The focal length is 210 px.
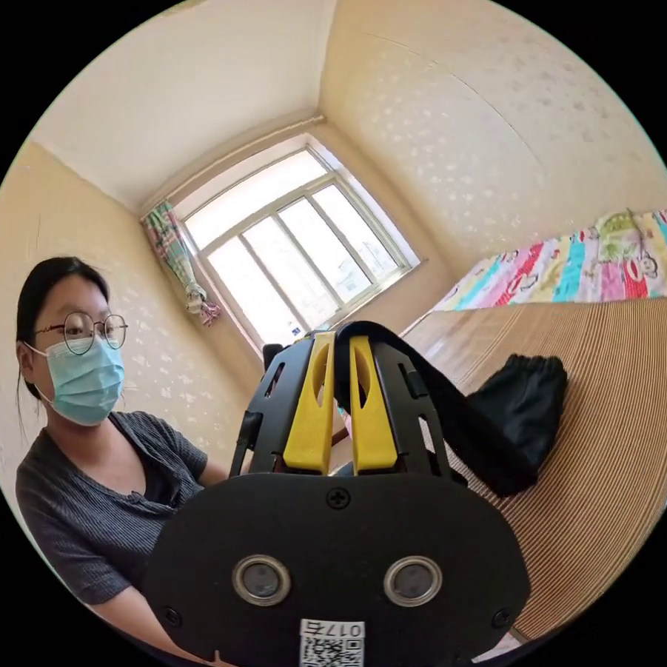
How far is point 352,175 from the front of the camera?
183.4cm

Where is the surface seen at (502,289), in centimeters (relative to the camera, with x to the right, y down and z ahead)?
(95.3, -25.8, 93.0)

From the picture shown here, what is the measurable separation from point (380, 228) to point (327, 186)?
2.666ft

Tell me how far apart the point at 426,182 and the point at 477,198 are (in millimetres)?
533

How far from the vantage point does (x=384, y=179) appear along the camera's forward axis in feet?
6.076

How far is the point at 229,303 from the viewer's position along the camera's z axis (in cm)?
200.4

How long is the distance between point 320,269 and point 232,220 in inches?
47.27

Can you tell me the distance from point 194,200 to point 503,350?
3.038 metres

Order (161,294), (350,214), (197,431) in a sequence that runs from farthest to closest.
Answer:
(350,214) → (161,294) → (197,431)

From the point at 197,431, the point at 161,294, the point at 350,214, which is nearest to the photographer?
the point at 197,431

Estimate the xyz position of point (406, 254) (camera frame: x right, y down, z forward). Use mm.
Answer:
(771, -839, 2027)

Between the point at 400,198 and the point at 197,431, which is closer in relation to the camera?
the point at 197,431

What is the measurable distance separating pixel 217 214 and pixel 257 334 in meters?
1.543

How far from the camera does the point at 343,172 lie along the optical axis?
6.288 ft

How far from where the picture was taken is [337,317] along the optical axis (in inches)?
80.58

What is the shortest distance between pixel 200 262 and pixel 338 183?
180.6 cm

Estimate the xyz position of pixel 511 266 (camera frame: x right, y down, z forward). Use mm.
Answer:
(1166, -453, 1026)

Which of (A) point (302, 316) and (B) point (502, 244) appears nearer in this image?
(B) point (502, 244)

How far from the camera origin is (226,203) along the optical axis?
2004 millimetres

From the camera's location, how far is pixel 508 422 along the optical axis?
0.387 meters

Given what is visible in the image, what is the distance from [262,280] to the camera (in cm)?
206.1

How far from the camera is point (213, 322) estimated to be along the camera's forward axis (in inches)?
73.42
